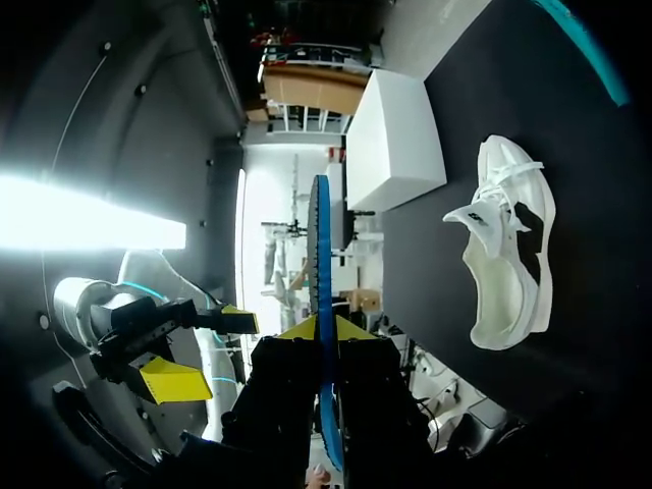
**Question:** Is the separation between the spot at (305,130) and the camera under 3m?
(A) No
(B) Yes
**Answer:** (A)

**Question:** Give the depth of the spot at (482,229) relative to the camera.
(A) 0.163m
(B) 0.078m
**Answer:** (A)

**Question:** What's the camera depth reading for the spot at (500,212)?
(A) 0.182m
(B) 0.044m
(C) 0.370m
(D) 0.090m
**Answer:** (A)

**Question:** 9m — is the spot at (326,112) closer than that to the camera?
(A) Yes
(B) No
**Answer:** (A)

